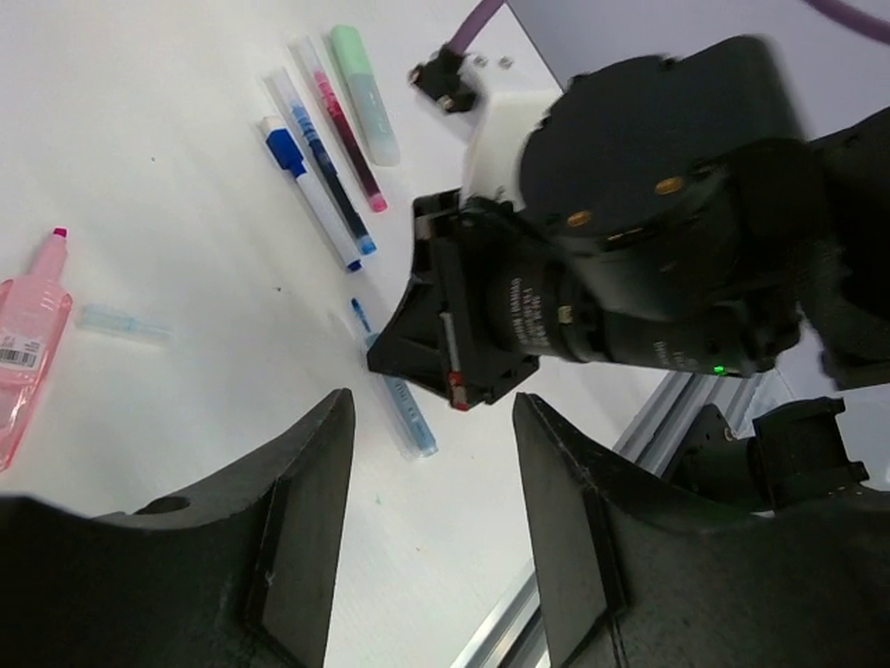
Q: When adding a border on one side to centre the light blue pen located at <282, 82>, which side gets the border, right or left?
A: left
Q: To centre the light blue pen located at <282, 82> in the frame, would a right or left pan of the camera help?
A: left
